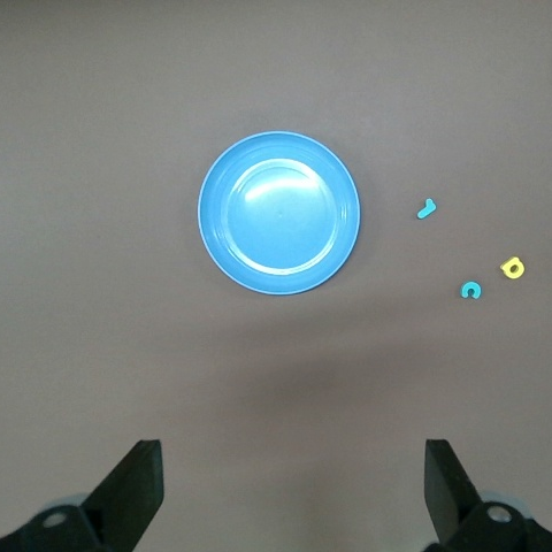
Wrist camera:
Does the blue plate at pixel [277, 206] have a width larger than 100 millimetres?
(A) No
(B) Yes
B
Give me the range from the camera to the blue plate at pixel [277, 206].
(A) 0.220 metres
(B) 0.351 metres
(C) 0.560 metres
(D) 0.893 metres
C
